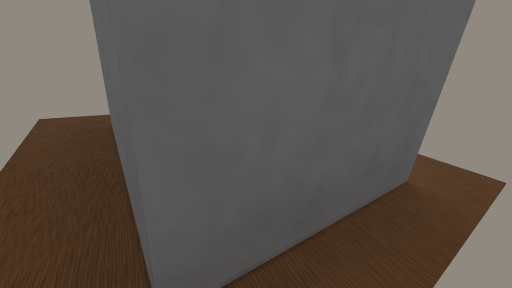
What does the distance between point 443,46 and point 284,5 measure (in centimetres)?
220.2

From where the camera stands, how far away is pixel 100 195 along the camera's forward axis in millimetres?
2313

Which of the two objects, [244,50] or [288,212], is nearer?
[244,50]

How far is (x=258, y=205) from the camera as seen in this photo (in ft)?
4.640

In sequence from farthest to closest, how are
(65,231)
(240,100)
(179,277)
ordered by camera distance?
1. (65,231)
2. (179,277)
3. (240,100)

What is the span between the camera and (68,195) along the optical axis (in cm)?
227.5

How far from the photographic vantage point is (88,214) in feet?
6.689

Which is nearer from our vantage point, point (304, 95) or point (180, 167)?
point (180, 167)

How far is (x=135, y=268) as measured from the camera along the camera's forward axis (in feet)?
5.147

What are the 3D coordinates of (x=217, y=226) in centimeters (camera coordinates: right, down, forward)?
(-22.6, 48.5, 126.7)

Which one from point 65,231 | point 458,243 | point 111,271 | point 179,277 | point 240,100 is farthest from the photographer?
point 458,243

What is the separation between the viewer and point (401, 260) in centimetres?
180.5

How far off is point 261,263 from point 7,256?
6.142 feet

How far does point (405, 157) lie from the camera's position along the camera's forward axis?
2727mm

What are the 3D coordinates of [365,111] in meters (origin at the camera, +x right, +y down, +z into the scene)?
(0.906, -0.269, 1.784)

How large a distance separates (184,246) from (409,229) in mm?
2190

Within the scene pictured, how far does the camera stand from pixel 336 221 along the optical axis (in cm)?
219.6

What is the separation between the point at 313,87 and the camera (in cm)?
133.1

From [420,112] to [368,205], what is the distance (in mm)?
1233

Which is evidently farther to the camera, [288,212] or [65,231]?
[65,231]

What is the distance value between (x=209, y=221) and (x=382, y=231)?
1.795 m

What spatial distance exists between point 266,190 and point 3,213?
2.468 m

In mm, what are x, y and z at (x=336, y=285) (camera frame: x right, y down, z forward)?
(582, 1022, 1558)
